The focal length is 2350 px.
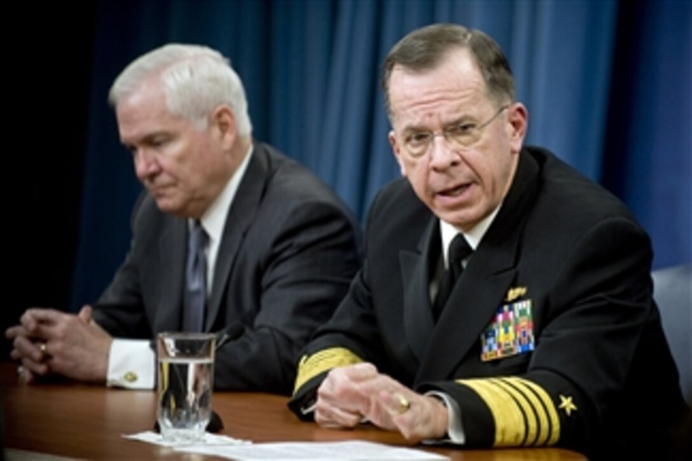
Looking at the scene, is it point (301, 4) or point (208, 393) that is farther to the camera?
point (301, 4)

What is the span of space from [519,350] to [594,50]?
2.21 metres

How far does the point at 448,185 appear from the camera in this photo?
490cm

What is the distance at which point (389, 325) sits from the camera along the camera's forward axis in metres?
5.21

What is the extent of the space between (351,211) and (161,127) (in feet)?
1.94

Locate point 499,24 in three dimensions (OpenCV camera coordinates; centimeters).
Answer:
(47, -62, 713)

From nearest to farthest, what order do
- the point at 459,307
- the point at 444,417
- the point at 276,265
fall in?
1. the point at 444,417
2. the point at 459,307
3. the point at 276,265

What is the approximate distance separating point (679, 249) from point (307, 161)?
2.04 metres

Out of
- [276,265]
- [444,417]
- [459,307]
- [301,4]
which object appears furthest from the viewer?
[301,4]

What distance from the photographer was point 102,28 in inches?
358

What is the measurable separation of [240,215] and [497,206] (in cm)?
176

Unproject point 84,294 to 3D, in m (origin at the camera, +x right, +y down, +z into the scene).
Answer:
(-1.02, 0.25, 9.23)

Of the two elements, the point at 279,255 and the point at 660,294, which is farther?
the point at 279,255

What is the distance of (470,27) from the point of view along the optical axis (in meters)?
7.23

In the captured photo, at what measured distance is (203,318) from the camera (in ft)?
21.8

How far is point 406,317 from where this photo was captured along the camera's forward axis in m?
5.09

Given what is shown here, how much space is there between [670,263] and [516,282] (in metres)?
1.88

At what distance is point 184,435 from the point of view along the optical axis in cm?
403

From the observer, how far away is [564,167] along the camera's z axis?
5.21 metres

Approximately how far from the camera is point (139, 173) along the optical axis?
6.80 metres

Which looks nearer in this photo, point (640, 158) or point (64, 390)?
point (64, 390)

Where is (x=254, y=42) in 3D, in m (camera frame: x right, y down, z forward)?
(-0.33, -0.68, 8.47)

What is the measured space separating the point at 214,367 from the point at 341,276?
86 cm
